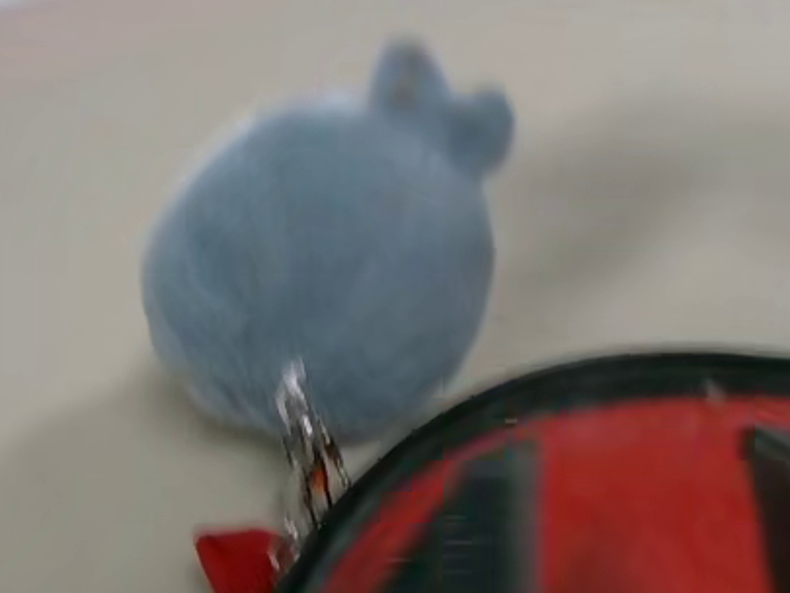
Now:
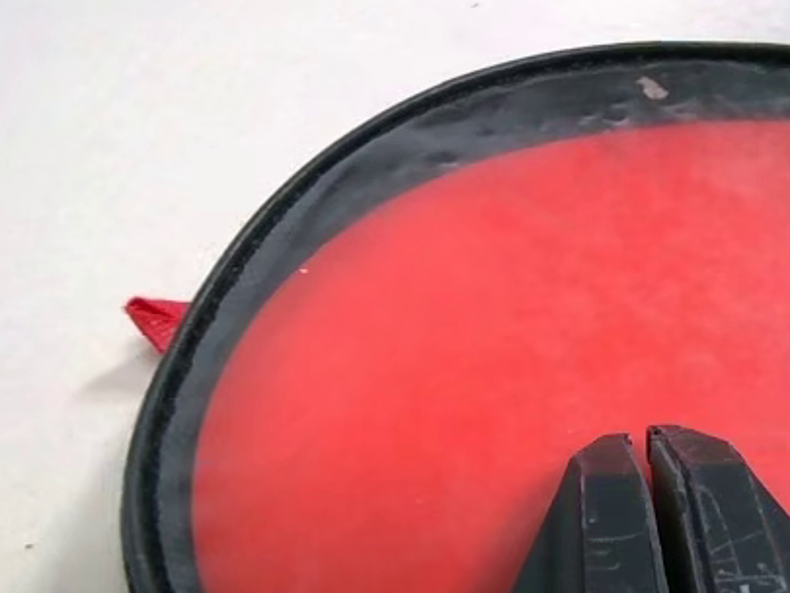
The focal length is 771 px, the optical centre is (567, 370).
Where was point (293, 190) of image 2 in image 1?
[388, 480]
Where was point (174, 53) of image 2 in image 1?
hidden
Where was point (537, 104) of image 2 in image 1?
[603, 395]
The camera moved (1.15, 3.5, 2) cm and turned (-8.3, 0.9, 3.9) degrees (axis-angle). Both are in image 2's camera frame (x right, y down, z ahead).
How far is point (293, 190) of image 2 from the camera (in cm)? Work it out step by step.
Match in image 1: (388, 480)
Lens distortion: small
Without the rotation = (388, 480) rotated by (8.3, -0.9, -3.9) degrees = (381, 380)
Shift in y = 380 − 190 = 190 px
Pixels from centre = 380 − 370 = 10 px
Depth = (focal length × move down − pixels from centre × move ahead) ÷ shift = (771 × 3.5 − 10 × 2) ÷ 190 = (2698.5 − 20) ÷ 190 = 2678.5 ÷ 190 = 14.1 cm
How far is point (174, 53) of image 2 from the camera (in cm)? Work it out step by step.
Match in image 1: hidden, so can't triangulate
Estimated depth ≈ 23.3 cm
